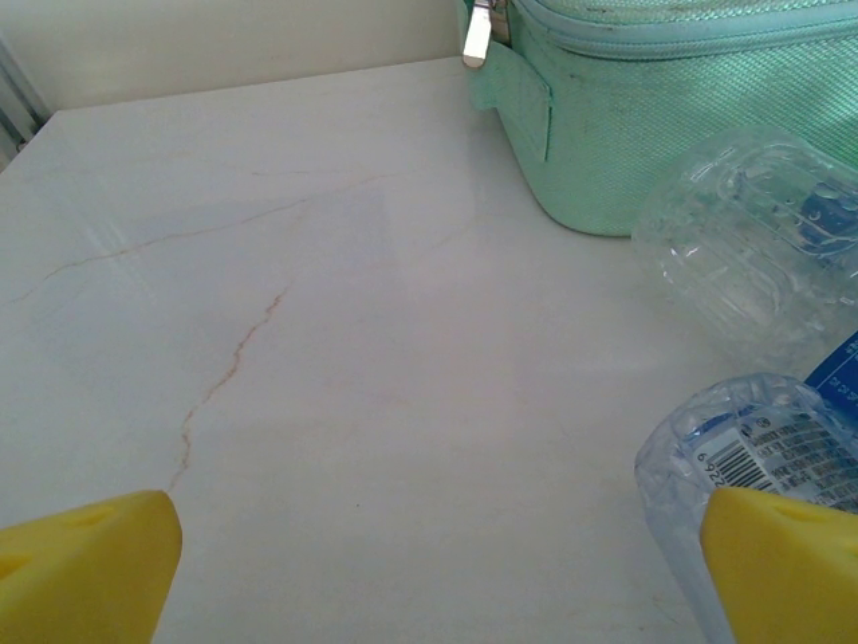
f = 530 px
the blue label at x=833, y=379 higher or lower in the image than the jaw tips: higher
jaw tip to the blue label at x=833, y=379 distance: 4.1in
